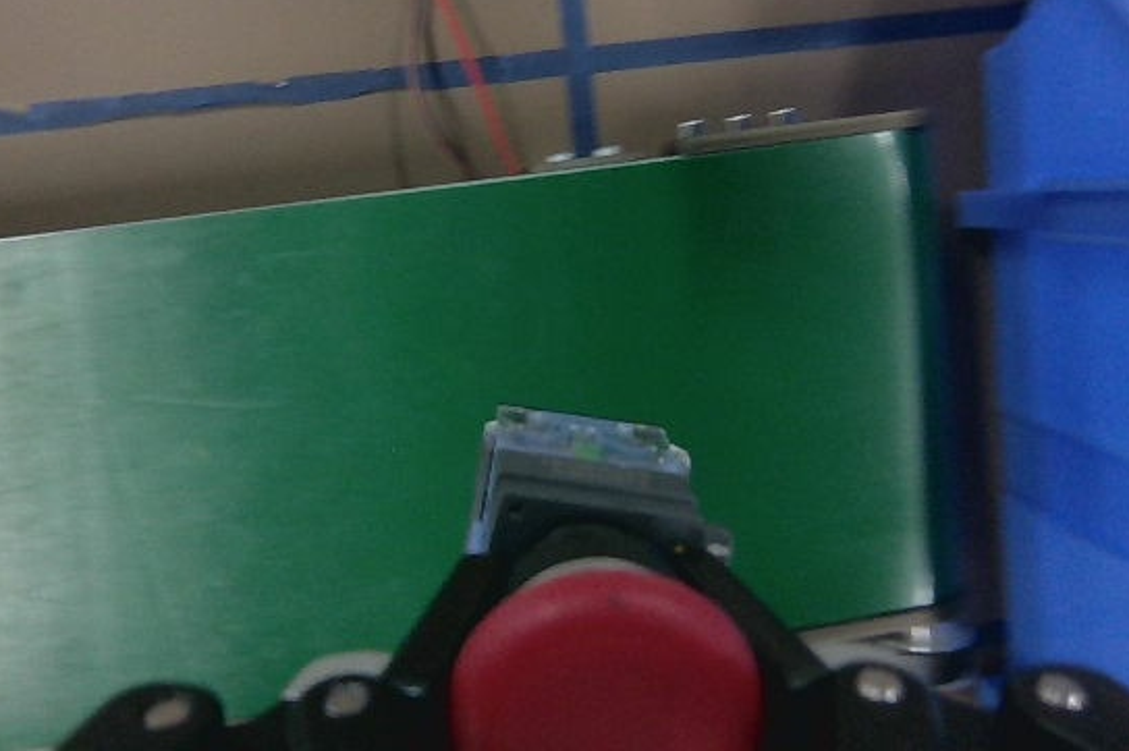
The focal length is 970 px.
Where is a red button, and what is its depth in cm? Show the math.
Pixel: (594, 658)
Opposite edges: (457, 660), (754, 660)
Apparent size = 754 - 457 = 297 px
Actual size ≈ 3.6 cm
Depth = focal length * actual size / apparent size = 970 * 3.6 / 297 = 11.8 cm
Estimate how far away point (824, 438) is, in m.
0.298
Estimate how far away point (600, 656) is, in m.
0.115
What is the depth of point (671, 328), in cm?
29.3
